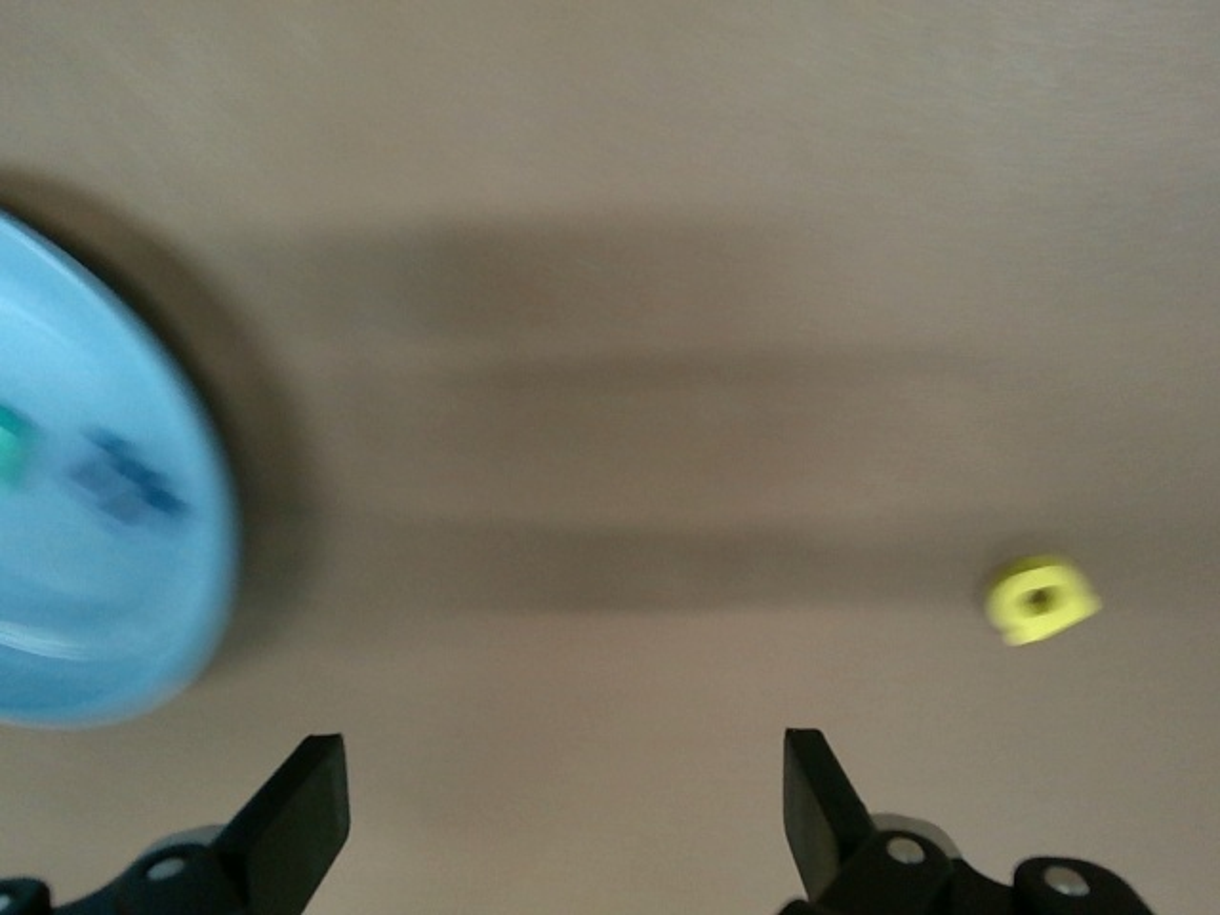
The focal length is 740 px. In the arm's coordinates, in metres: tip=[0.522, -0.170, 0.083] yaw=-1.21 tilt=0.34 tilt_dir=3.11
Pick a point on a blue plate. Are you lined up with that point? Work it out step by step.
Blue plate: pixel (117, 487)
Where the gripper would land: (620, 546)
Offset right in the picture: about -0.173 m
Offset up in the picture: about 0.019 m
Picture right, in the arm's axes = (cos(yaw), sin(yaw)) = (cos(-1.21), sin(-1.21)) = (0.353, -0.936)
Picture up, in the arm's axes = (-sin(yaw), cos(yaw)) = (0.936, 0.353)
Move = offset right * picture right + offset up * picture up = -0.173 * (0.353, -0.936) + 0.019 * (0.936, 0.353) = (-0.043, 0.169) m
Target = tip + move = (0.522, -0.170) + (-0.043, 0.169) = (0.479, -0.001) m
Length of the move = sqrt((-0.043)^2 + 0.169^2) = 0.174 m
Lined up (within 0.02 m)? 0.174 >= 0.02, so no
